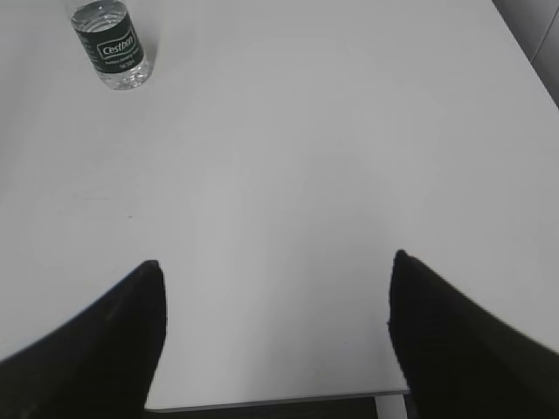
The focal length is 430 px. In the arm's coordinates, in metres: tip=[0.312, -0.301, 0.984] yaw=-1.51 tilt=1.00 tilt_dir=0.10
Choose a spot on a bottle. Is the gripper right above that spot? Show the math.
Bottle: pixel (101, 22)
Going straight down, the gripper lands at: (296, 394)
Gap right in the image: about -0.181 m
Gap up in the image: about 0.344 m
Image right, in the arm's axes = (cos(yaw), sin(yaw)) = (cos(-1.51), sin(-1.51)) = (0.061, -0.998)
Image up, in the arm's axes = (-sin(yaw), cos(yaw)) = (0.998, 0.061)
Move = gap right * image right + gap up * image up = -0.181 * (0.061, -0.998) + 0.344 * (0.998, 0.061) = (0.332, 0.202) m
Target = tip + move = (0.312, -0.301) + (0.332, 0.202) = (0.644, -0.099) m
Distance to move = sqrt(0.332^2 + 0.202^2) = 0.389 m
Lined up (within 0.02 m)? 0.389 >= 0.02, so no
